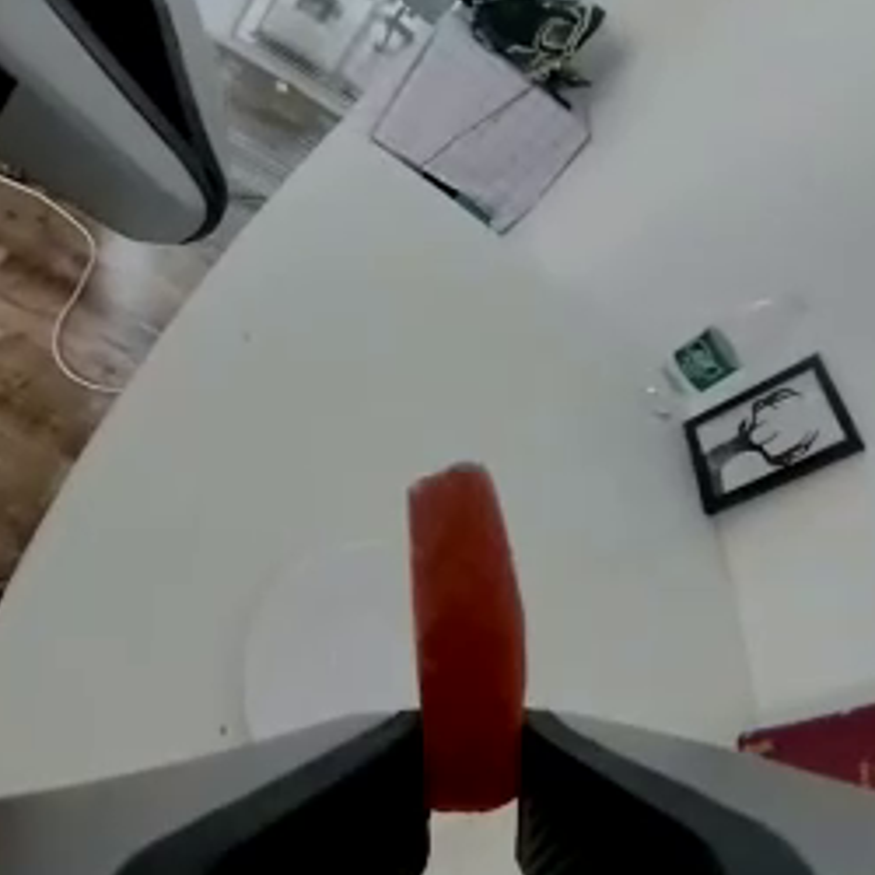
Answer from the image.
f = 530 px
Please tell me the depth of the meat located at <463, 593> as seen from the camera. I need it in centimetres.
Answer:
That's 10.0cm.
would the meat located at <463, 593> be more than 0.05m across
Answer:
No.
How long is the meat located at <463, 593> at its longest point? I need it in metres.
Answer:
Looks like 0.071m.
